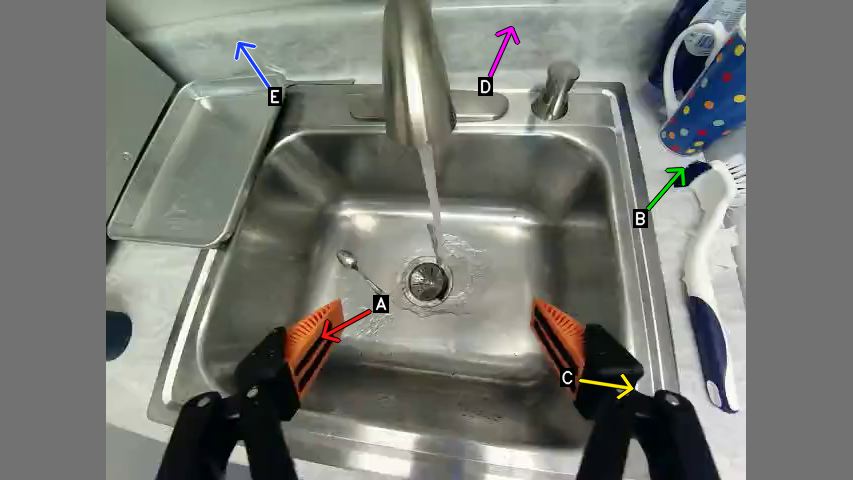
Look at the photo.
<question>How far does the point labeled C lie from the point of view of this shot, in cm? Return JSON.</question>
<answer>{"value_cm": 10.6}</answer>
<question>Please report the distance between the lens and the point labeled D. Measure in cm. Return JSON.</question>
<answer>{"value_cm": 34.4}</answer>
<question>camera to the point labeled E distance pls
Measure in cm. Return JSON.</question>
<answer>{"value_cm": 39.2}</answer>
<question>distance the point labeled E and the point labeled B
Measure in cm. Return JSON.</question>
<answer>{"value_cm": 71.9}</answer>
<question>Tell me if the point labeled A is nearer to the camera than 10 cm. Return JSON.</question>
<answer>{"value": false}</answer>
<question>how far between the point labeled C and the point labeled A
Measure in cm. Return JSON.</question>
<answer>{"value_cm": 16.7}</answer>
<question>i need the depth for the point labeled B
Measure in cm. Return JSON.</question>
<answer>{"value_cm": 31.6}</answer>
